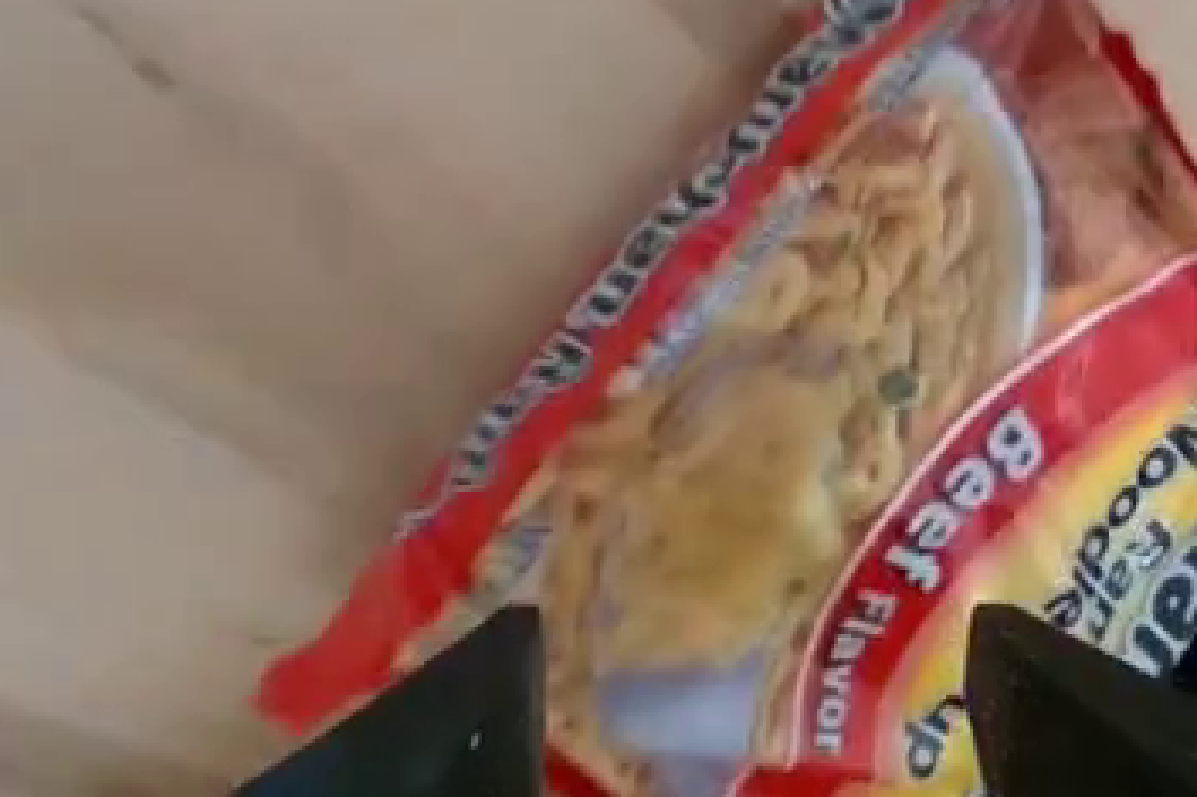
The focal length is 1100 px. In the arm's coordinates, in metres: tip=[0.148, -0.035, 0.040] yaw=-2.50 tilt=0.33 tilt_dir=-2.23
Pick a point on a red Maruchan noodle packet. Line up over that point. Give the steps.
Red Maruchan noodle packet: at (920, 384)
Going straight down, the gripper lands at: (699, 569)
Error right in the picture ≈ 0.028 m
Error up in the picture ≈ 0.020 m
Picture right, in the arm's axes = (cos(yaw), sin(yaw)) = (cos(-2.50), sin(-2.50)) = (-0.801, -0.598)
Picture up, in the arm's axes = (-sin(yaw), cos(yaw)) = (0.598, -0.801)
Move = error right × picture right + error up × picture up = 0.028 × (-0.801, -0.598) + 0.020 × (0.598, -0.801) = (-0.010, -0.033) m
Target = tip + move = (0.148, -0.035) + (-0.010, -0.033) = (0.138, -0.068) m
Distance to move = √((-0.010)² + (-0.033)²) = 0.034 m
Lined up already (within 0.02 m)? 0.034 ≥ 0.02, so no
